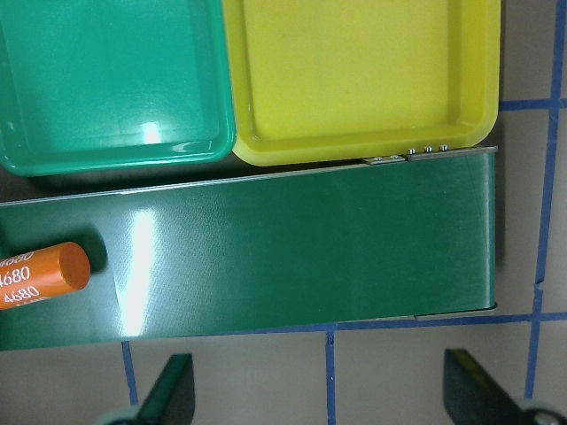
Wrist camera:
Must the end effector translate rightward to align with the plain orange cylinder?
no

Still short of the plain orange cylinder after the jaws advance 100 millimetres straight ahead?
yes

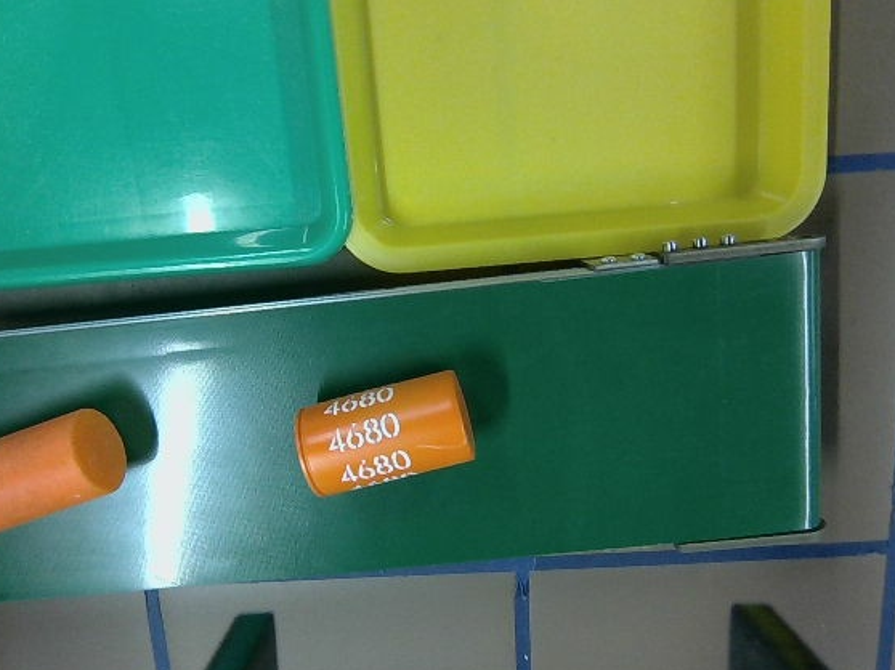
Must the end effector translate rightward to align with the plain orange cylinder at (63, 462)?
no

Still short of the plain orange cylinder at (63, 462) after the jaws advance 93 millimetres straight ahead?
yes

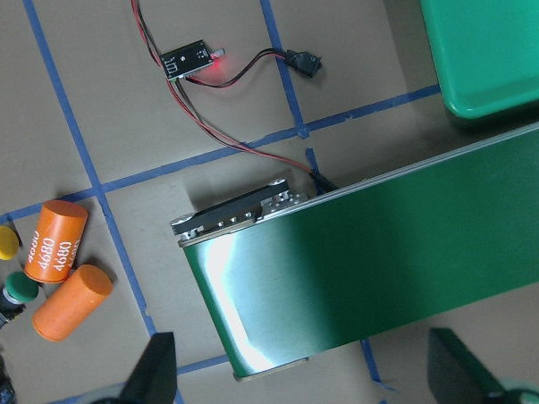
Must the end effector translate rightward to align with the yellow button?
no

Still short of the plain orange cylinder at (88, 288) after the jaws advance 600 millimetres straight ahead?
no

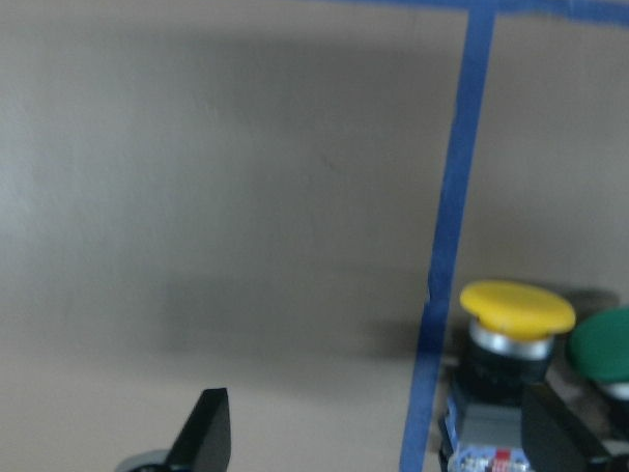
Must the end effector translate rightward to align with the yellow button?
yes

Still short of the yellow button after the jaws advance 8.8 millimetres straight ahead?
yes

